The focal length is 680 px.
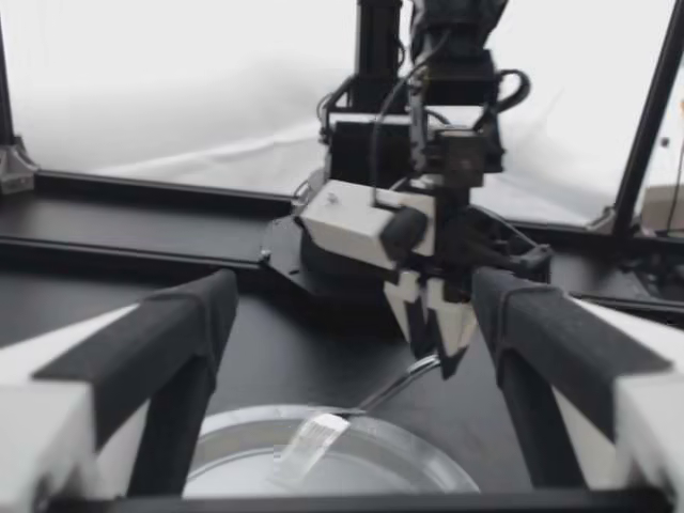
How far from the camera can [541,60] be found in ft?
2.967

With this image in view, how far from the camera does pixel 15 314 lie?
56.8cm

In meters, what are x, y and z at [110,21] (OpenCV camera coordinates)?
(-0.323, -0.296, 0.870)

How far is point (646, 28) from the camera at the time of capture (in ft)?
2.786

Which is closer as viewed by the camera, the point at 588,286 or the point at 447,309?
the point at 447,309

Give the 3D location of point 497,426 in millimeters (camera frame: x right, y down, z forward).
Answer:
(98, 127, 496)

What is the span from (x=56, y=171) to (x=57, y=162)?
0.131 meters

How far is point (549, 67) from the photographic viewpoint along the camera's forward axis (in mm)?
905

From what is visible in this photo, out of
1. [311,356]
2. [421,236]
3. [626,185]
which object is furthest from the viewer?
[626,185]

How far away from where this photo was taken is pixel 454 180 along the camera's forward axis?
15.30 inches

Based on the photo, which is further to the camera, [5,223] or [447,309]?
[5,223]

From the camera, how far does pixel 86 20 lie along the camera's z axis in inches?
33.99

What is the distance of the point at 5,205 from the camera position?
2.454 feet

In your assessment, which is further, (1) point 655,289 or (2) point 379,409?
(1) point 655,289

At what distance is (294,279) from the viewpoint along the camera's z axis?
0.632m

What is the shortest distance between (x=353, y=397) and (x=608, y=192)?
59.3cm

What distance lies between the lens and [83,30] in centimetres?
86.8

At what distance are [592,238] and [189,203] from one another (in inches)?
18.95

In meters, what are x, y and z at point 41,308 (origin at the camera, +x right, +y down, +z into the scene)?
(-0.275, 0.047, 0.581)

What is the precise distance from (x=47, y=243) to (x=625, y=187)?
642 millimetres

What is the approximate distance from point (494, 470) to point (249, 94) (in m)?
0.662

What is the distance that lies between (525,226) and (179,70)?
500 millimetres

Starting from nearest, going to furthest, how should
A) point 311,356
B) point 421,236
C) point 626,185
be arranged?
point 421,236 < point 311,356 < point 626,185
